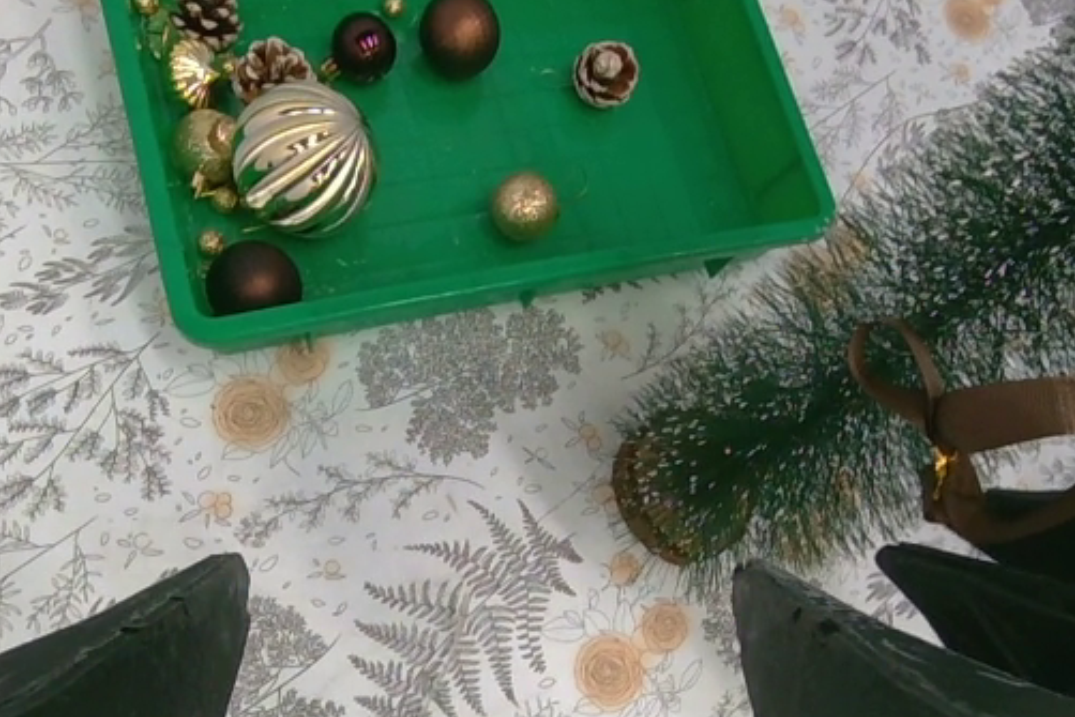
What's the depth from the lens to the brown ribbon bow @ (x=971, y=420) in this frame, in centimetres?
23.8 centimetres

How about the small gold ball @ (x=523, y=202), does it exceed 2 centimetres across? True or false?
true

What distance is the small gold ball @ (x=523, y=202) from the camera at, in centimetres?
46.4 centimetres

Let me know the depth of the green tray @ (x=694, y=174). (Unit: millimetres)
535 millimetres

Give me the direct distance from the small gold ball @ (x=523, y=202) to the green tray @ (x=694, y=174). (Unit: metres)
0.139 metres

